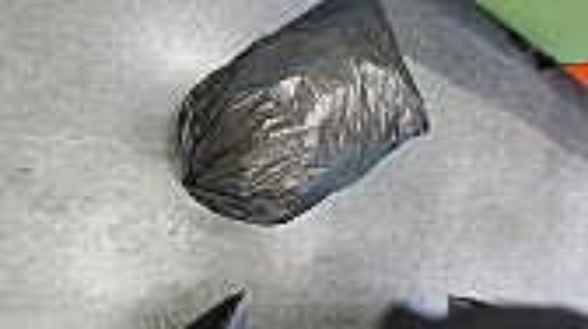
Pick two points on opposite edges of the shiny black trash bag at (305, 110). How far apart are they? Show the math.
Actual size ≈ 33.8 cm
Endpoints: (182, 185), (398, 55)
Size in pixels = √((398 − 182)² + (185 − 55)²) = 252 px
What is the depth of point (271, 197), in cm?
38.3
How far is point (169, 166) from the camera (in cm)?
53.1
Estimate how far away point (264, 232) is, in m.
0.60
